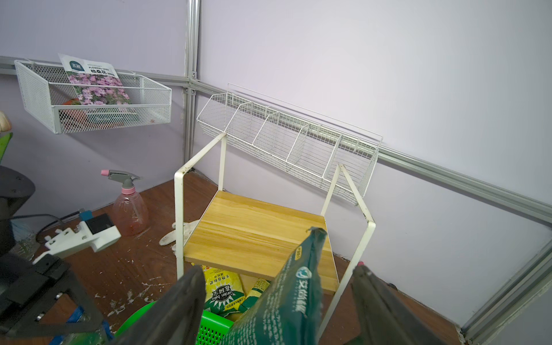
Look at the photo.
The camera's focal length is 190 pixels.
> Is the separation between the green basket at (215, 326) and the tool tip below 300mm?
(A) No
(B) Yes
A
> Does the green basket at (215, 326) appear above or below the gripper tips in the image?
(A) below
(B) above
A
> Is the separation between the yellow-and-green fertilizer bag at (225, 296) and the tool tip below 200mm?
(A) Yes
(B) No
B
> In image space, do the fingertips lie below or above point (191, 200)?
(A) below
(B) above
A
